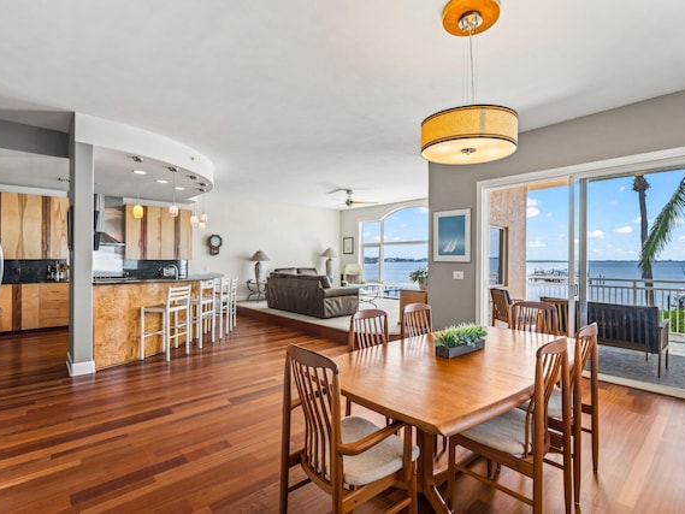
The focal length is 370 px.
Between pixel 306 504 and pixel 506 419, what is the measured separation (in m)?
1.10

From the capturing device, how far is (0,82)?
3132mm

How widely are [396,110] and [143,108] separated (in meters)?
2.46

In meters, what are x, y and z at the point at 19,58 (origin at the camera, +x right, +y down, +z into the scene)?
(-2.35, -1.45, 2.76)

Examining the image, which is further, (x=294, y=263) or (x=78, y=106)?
(x=294, y=263)

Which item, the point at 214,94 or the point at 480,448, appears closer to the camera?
the point at 480,448

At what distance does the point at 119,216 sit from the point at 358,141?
546 cm

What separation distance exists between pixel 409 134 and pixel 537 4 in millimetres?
2273

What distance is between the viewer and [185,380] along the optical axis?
148 inches

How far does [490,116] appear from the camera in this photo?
6.27 feet

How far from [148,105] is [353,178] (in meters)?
3.79

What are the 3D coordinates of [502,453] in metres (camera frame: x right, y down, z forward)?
(0.71, 0.87, 1.60)

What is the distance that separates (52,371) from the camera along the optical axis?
4052mm

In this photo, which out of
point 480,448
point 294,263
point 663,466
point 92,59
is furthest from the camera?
point 294,263

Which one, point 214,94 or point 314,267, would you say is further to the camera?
point 314,267

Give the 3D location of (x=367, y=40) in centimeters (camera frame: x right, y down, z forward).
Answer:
(17, -143, 242)

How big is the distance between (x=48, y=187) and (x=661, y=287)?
8534 millimetres

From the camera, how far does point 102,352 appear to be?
4156mm

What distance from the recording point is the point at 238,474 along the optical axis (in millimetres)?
2138

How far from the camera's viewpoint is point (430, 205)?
489cm

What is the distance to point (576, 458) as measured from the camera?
1.83 meters

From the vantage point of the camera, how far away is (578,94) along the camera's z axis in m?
3.12

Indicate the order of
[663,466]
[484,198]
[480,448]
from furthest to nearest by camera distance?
[484,198]
[663,466]
[480,448]
